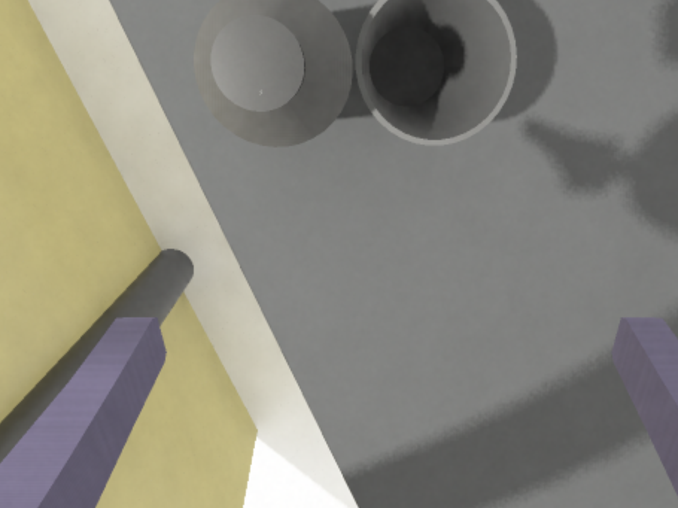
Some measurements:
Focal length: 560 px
Which one is closer to the lens, the bottle at (x=273, y=64) or the cup at (x=435, y=58), in this image?
(A) the cup
(B) the bottle
-> (B)
Which one is closer to the lens, pixel (x=151, y=149) or pixel (x=20, y=227), in this image?
(A) pixel (x=20, y=227)
(B) pixel (x=151, y=149)
-> (A)
Which one is closer to the lens, pixel (x=301, y=197) or pixel (x=6, y=318), in this image?
(A) pixel (x=301, y=197)
(B) pixel (x=6, y=318)
-> (A)
Which one is closer to the lens, pixel (x=42, y=192) or pixel (x=493, y=243), in this image?
(A) pixel (x=493, y=243)
(B) pixel (x=42, y=192)
-> (A)
Report the depth value at pixel (x=169, y=108).
(A) 1446mm
(B) 761mm
(C) 400mm
(D) 211mm
-> (C)
In the actual world, the cup at (x=435, y=58) is how far from the bottle at (x=273, y=64)?
(A) 121mm
(B) 63mm
(C) 234mm
(D) 451mm
-> (C)
